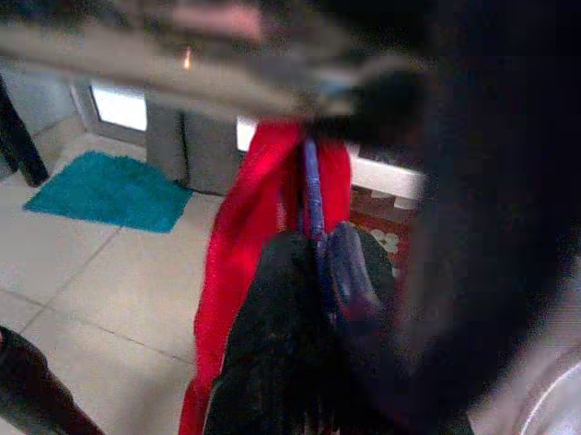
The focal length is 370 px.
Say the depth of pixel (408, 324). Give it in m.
Its depth is about 0.068 m.
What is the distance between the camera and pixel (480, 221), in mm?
Roughly 52 mm from the viewpoint.
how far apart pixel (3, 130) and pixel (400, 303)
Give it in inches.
Around 52.3 in, point to point.
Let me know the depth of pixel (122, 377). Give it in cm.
About 82.0 cm from the camera.
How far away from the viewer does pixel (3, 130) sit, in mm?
The depth is 1062 mm.
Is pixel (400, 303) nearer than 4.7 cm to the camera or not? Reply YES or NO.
NO
